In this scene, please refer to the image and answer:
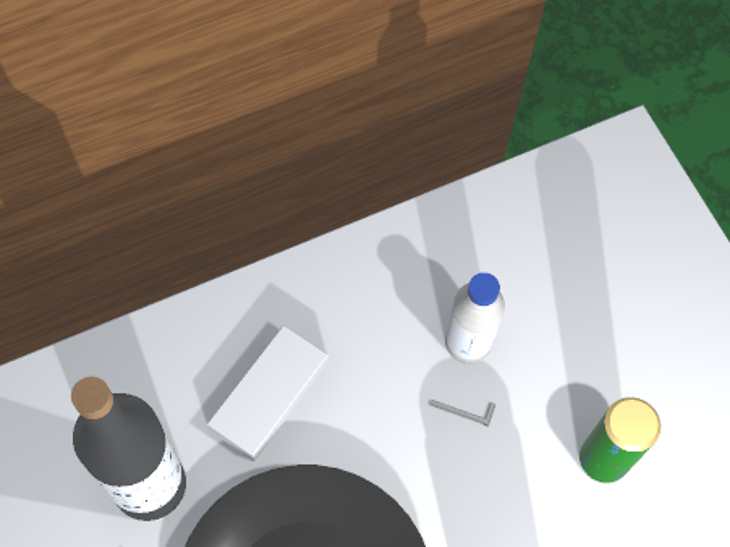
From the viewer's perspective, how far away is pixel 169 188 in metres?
1.55

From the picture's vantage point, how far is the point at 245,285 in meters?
1.28

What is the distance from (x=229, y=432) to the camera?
3.884ft

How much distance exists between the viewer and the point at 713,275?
1.29 meters

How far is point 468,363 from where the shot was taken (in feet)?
4.08

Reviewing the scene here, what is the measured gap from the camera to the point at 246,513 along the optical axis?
116.3 centimetres

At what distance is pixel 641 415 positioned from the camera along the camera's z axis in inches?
42.77

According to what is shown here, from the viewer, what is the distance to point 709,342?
126.0 cm

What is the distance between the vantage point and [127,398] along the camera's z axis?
3.296 ft
